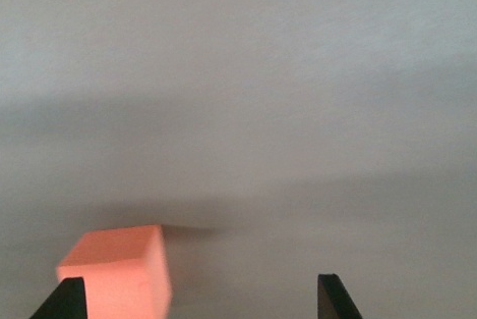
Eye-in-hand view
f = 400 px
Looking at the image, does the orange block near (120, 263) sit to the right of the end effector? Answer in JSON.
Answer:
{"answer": false}
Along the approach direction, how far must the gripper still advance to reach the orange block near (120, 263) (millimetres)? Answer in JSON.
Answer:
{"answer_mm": 82}
